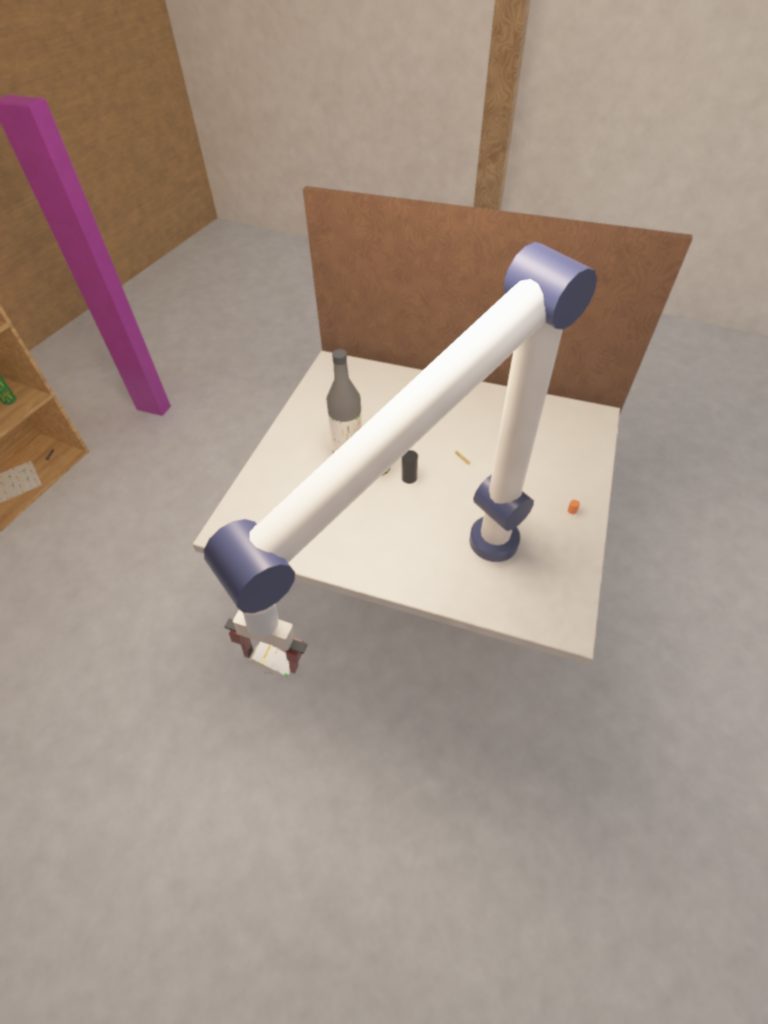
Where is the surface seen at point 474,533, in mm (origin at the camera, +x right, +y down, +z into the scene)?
(191, 45, 1173)

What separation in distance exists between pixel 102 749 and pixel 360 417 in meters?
1.30

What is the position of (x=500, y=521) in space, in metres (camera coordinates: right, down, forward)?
(0.222, 0.018, 1.059)

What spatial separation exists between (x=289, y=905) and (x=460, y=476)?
1.19 m

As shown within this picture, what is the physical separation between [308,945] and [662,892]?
3.006 feet

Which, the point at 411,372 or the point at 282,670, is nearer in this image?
the point at 282,670

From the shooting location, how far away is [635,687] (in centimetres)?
177.9

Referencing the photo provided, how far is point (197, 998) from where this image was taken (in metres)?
1.33

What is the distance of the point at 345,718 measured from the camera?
173.2 centimetres

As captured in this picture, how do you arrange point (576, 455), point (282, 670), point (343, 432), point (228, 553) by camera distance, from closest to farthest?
point (228, 553), point (282, 670), point (343, 432), point (576, 455)

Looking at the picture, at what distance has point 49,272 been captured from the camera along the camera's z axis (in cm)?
292.4

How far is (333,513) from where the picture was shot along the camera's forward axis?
68.5 cm

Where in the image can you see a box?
(270, 661)

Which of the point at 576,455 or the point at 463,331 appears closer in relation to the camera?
the point at 576,455

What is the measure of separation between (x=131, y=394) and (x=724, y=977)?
286.3 centimetres

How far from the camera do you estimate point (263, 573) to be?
646 millimetres

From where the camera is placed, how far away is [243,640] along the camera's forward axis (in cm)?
85.7

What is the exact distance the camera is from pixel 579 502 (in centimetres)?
122.7
